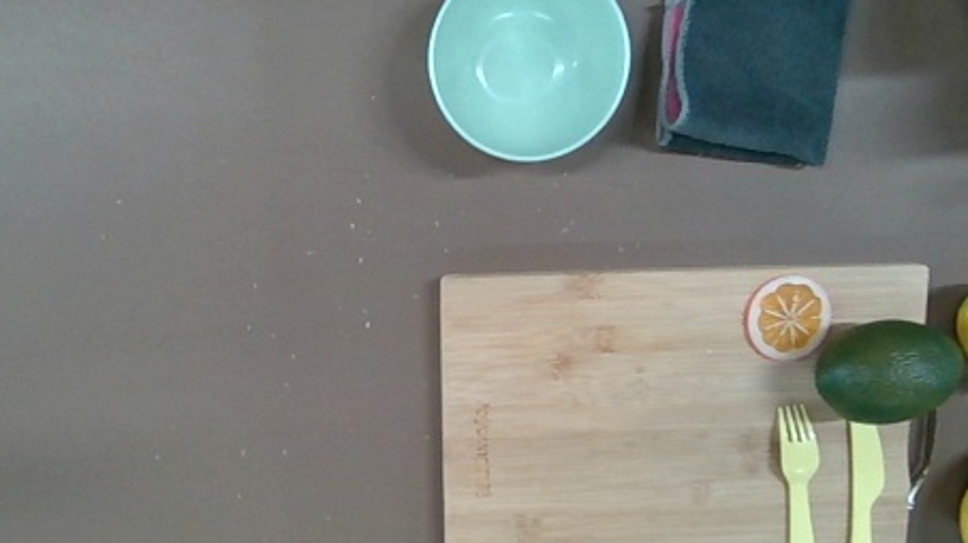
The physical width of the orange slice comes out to 0.057 metres.
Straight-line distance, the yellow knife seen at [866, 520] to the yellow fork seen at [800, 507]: 0.049 metres.
